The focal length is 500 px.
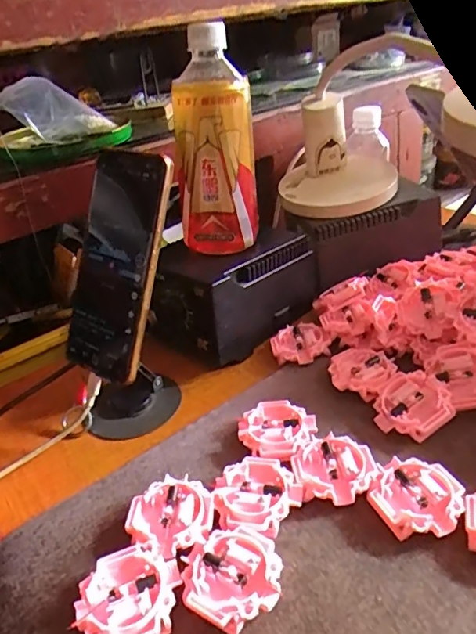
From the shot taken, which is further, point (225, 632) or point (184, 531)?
point (184, 531)

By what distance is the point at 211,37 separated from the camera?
410mm

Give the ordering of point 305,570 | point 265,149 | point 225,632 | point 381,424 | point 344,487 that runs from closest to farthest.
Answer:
point 225,632, point 305,570, point 344,487, point 381,424, point 265,149

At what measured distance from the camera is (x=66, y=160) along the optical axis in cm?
47.1

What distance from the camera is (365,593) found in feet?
0.887

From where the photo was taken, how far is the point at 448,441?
356 mm

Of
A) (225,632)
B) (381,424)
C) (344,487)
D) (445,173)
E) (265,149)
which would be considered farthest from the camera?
(445,173)

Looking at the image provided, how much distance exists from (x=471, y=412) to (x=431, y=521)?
0.368 ft

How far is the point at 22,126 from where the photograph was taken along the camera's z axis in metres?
0.546

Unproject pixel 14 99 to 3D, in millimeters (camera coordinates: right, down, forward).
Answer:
(-208, -202, 468)

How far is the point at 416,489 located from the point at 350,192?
343mm

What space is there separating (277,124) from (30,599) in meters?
0.533

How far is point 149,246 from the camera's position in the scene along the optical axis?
0.347 meters

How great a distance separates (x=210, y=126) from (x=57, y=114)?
210 mm

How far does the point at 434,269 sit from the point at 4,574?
43.3 centimetres

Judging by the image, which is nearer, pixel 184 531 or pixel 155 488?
pixel 184 531

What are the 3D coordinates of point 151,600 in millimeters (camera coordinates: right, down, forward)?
(-45, 149, 264)

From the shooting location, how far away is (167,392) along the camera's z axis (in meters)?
0.441

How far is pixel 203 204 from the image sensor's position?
0.448m

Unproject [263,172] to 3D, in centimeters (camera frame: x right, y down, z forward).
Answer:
(3.1, -17.5, 61.1)

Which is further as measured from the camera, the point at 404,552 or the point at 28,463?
the point at 28,463

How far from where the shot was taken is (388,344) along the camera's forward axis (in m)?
0.429

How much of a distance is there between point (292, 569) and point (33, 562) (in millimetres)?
157
